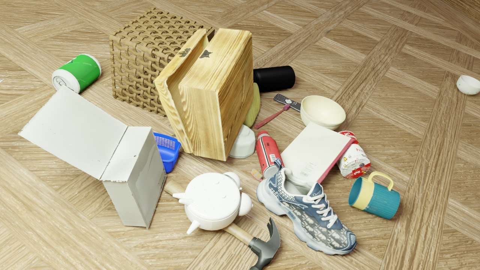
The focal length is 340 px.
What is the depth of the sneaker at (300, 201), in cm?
81.7
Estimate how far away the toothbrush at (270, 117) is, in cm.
115.1
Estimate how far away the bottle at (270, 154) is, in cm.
97.5
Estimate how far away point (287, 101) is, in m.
1.228
